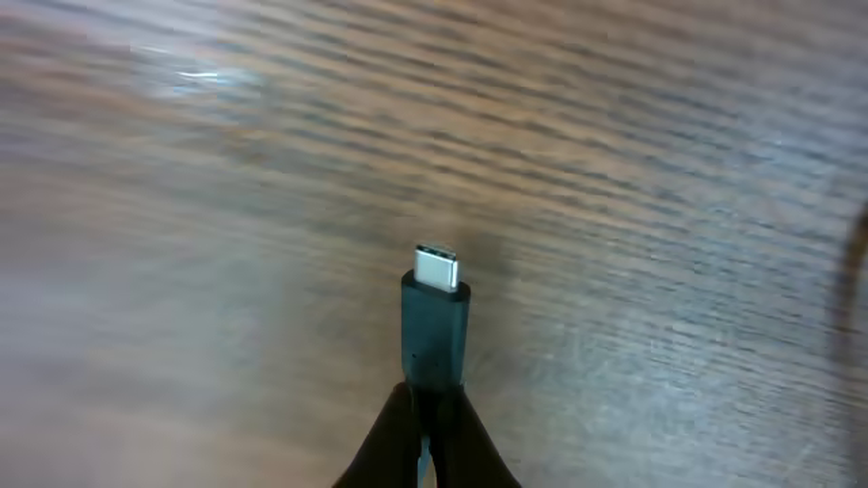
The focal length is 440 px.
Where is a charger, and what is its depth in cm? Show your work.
Pixel: (436, 323)
Endpoints: (402, 317), (467, 317)
Size in pixels = 467 - 402 = 65 px
Actual size ≈ 1.2 cm
Depth = focal length * actual size / size in pixels = 440 * 1.2 / 65 = 8.1 cm
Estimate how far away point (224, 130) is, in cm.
8.0
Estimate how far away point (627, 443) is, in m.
0.108
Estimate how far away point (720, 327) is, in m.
0.093
